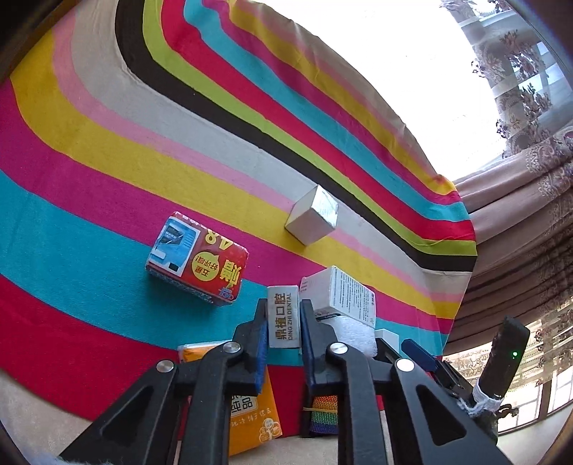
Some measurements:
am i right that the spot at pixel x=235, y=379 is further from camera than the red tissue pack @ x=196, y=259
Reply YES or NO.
NO.
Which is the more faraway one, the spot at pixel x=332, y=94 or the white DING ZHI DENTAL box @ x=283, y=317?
The spot at pixel x=332, y=94.
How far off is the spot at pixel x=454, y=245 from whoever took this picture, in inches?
About 17.8 inches.
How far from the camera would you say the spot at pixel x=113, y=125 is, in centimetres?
About 12.9 centimetres.
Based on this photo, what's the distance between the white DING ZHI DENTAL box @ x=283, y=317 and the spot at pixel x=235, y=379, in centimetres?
About 4.5 centimetres.
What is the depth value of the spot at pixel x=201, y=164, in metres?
About 0.181 metres.
